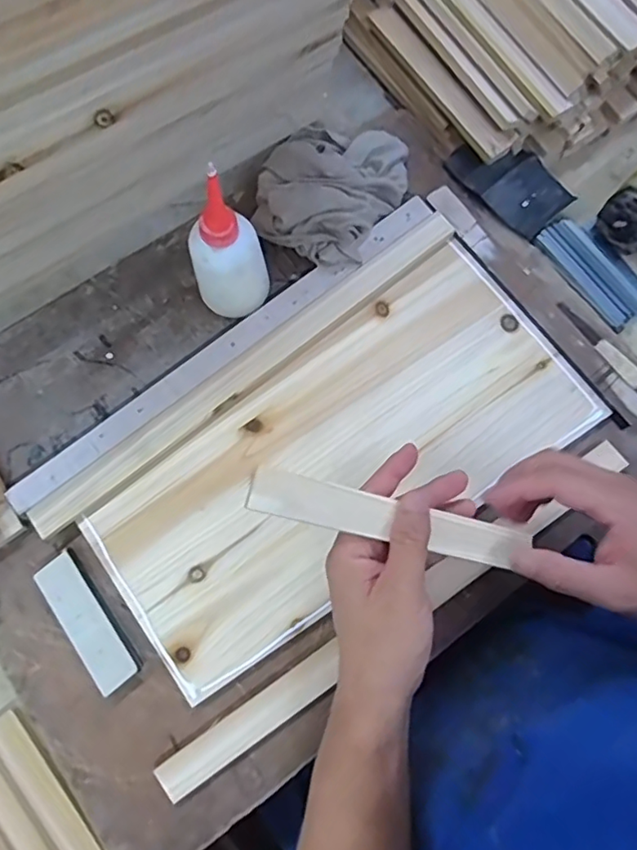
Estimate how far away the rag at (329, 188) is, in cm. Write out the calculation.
Edges: (256, 193), (407, 193)
True span ≈ 14.2 cm
Span in pixels = 407 - 256 = 151 px
Focal length ≈ 550 px
Distance from the camera = focal length · true span / span in pixels = 550 · 14.2 / 151 = 51.7 cm
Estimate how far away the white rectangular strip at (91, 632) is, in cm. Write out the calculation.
Edges: (50, 561), (123, 685)
True span ≈ 11.3 cm
Span in pixels = √((123 - 50)² + (685 - 561)²) = 144 px
Distance from the camera = focal length · true span / span in pixels = 550 · 11.3 / 144 = 43.2 cm
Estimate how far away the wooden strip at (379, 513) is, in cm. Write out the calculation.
Edges: (250, 479), (530, 546)
True span ≈ 18.5 cm
Span in pixels = √((530 - 250)² + (546 - 479)²) = 288 px
Distance from the camera = focal length · true span / span in pixels = 550 · 18.5 / 288 = 35.3 cm
